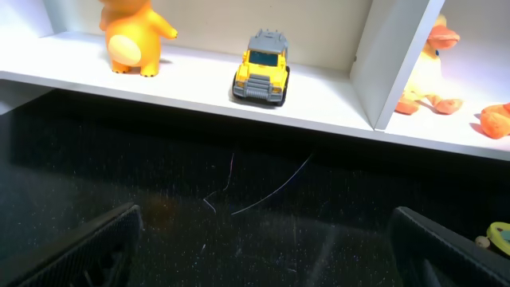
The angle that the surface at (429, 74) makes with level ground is 66°.
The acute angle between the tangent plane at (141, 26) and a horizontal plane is 73°.
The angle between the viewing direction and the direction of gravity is 54°.
